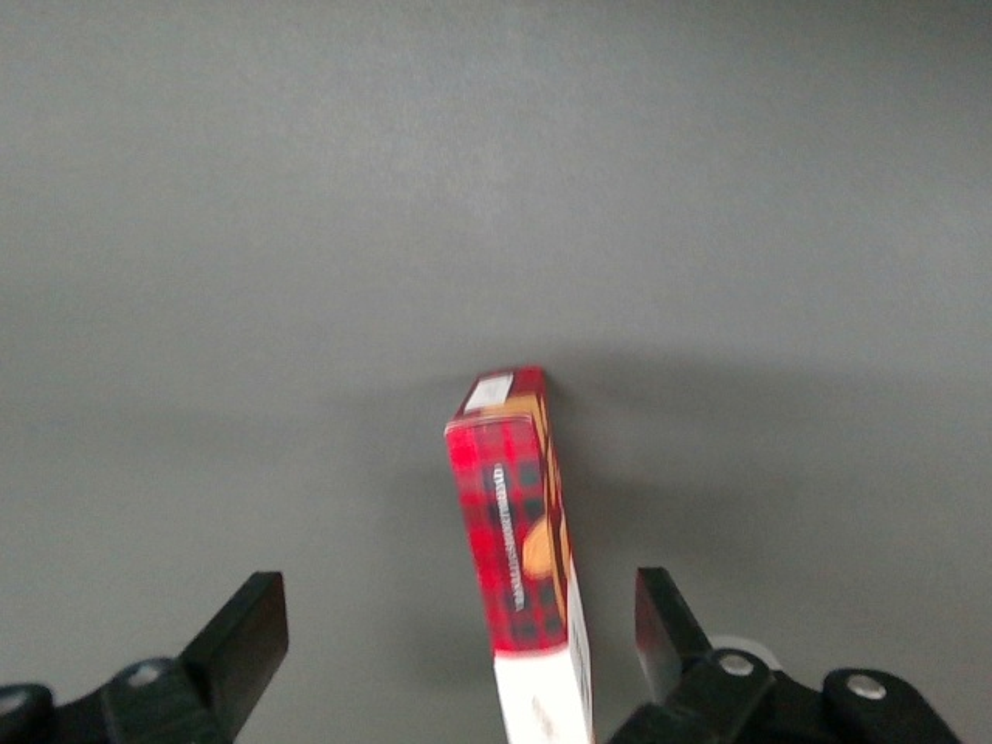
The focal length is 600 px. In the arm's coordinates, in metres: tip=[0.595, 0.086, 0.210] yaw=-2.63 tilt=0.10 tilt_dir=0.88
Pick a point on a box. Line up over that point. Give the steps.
Box: pixel (520, 513)
Spot straight below the gripper: (494, 447)
Gap right in the picture ≈ 0.011 m
Gap up in the picture ≈ -0.033 m
Picture right, in the arm's axes = (cos(yaw), sin(yaw)) = (cos(-2.63), sin(-2.63)) = (-0.872, -0.490)
Picture up, in the arm's axes = (-sin(yaw), cos(yaw)) = (0.490, -0.872)
Move = gap right × picture right + gap up × picture up = 0.011 × (-0.872, -0.490) + (-0.033) × (0.490, -0.872) = (-0.026, 0.023) m
Goal = tip + move = (0.595, 0.086) + (-0.026, 0.023) = (0.569, 0.109) m
Distance to move = √((-0.026)² + 0.023²) = 0.035 m
Already lined up (within 0.02 m)? 0.035 ≥ 0.02, so no
